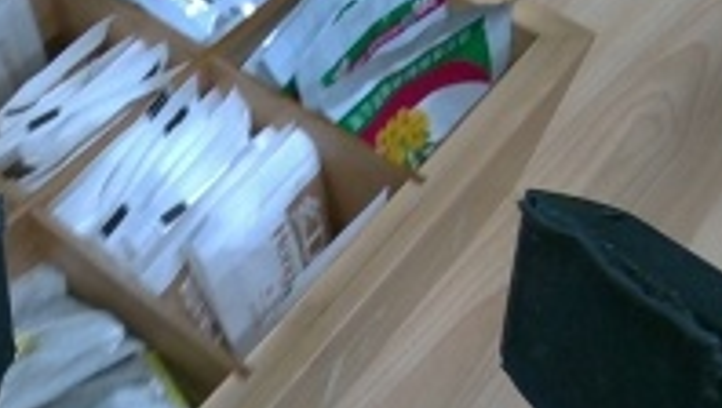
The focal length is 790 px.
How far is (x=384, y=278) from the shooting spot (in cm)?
19.2

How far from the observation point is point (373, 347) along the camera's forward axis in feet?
0.802

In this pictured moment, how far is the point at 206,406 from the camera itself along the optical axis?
0.163 meters

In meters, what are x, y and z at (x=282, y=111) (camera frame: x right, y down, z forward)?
(-0.022, -0.025, 0.218)

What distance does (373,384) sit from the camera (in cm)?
25.3

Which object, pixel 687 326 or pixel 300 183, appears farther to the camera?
pixel 300 183

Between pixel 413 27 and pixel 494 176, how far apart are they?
0.167 feet

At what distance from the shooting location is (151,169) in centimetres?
19.9

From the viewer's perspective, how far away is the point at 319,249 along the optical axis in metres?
0.228

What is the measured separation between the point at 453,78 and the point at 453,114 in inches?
0.43

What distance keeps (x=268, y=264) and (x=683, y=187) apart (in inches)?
7.13

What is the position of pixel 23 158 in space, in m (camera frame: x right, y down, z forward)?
(-0.092, -0.013, 0.205)

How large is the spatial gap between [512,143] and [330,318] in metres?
0.085

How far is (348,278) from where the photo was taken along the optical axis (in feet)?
0.618

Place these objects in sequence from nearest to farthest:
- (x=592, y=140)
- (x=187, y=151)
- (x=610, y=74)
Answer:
(x=187, y=151)
(x=592, y=140)
(x=610, y=74)

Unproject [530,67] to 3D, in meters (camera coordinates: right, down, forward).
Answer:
(0.046, -0.038, 0.239)

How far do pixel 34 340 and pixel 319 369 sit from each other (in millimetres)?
69

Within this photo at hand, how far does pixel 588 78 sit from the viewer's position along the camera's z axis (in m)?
0.350

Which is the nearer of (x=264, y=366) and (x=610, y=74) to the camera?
(x=264, y=366)

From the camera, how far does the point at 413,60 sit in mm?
231

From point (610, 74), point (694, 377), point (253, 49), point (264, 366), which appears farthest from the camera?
point (610, 74)

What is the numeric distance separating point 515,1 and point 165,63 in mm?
105

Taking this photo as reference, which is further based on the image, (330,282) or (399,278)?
(399,278)
